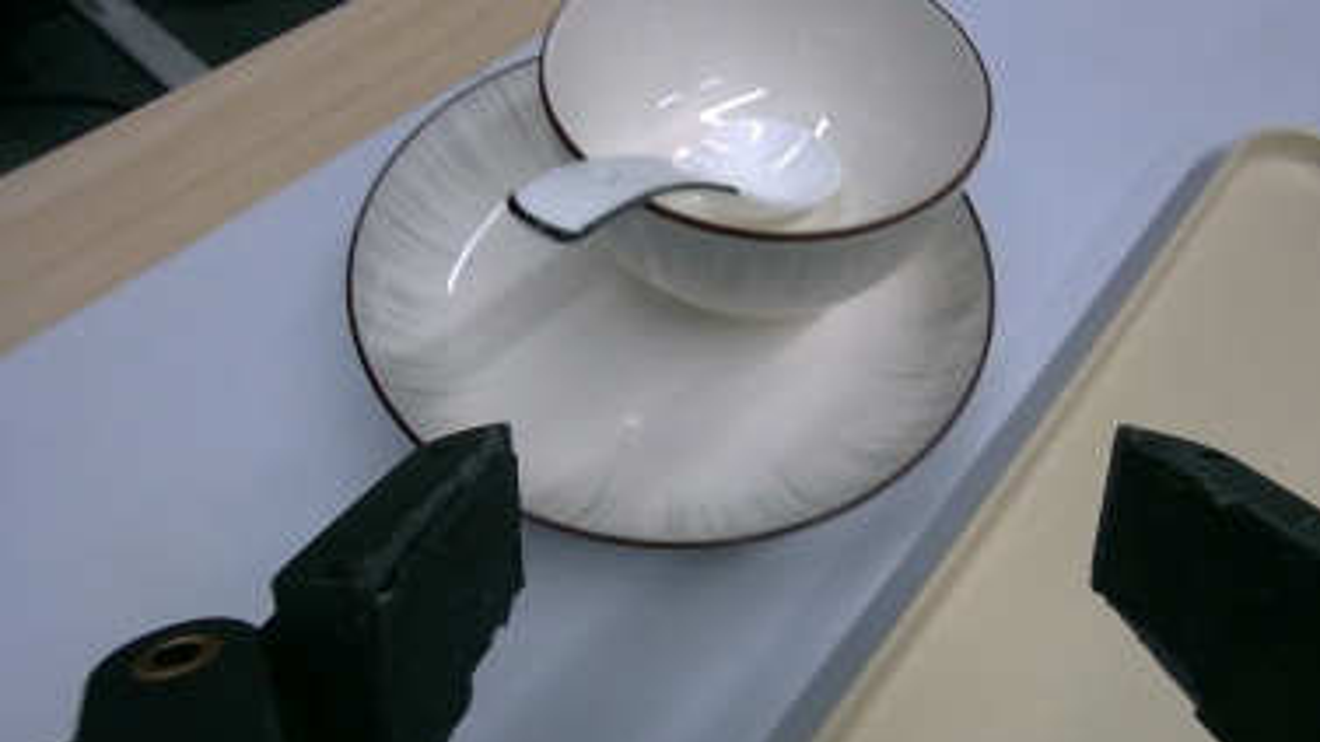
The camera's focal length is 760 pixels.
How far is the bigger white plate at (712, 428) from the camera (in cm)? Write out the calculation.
Physical size ≈ 16.9 cm
Edges: (359, 235), (945, 424)
Size in pixels = √((945 - 359)² + (424 - 235)²) = 616 px
Distance = focal length × physical size / size in pixels = 760 × 16.9 / 616 = 20.9 cm
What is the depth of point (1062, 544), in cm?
21.6
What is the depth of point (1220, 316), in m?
0.259
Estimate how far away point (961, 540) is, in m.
0.201
